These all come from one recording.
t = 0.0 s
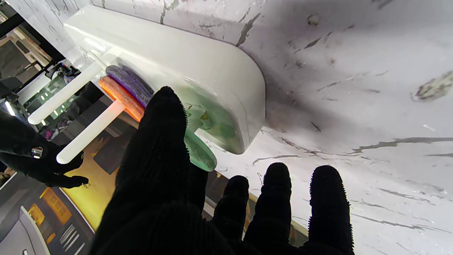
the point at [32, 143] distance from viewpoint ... 27.7 cm
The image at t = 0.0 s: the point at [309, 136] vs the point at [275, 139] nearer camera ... the point at [309, 136]
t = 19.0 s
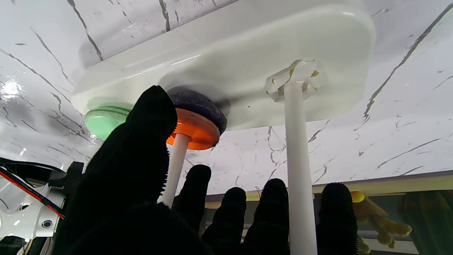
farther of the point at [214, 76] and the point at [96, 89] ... the point at [96, 89]
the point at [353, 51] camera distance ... 8.7 cm
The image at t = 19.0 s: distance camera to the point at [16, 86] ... 21.1 cm
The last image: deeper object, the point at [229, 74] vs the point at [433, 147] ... the point at [433, 147]
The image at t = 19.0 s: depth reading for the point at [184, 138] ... 12.7 cm
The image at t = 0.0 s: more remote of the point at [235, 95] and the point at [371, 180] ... the point at [371, 180]
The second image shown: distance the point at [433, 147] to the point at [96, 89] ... 34.1 cm
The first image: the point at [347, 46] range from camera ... 7.4 cm
